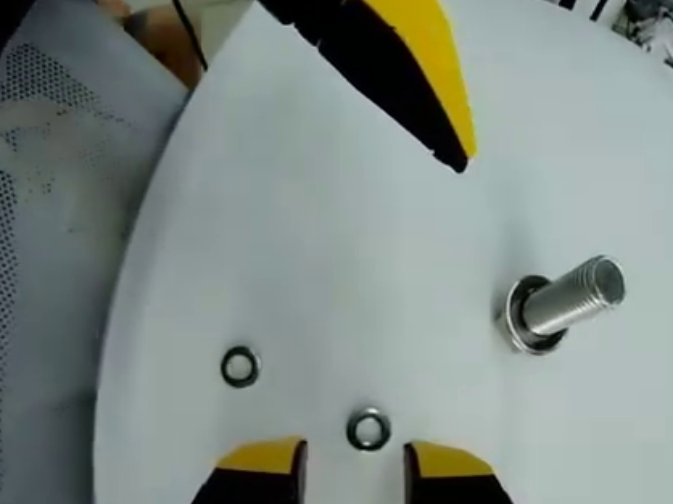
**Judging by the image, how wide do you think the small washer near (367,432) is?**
0.019 meters

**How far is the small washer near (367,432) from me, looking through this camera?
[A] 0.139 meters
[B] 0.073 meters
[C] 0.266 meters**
A

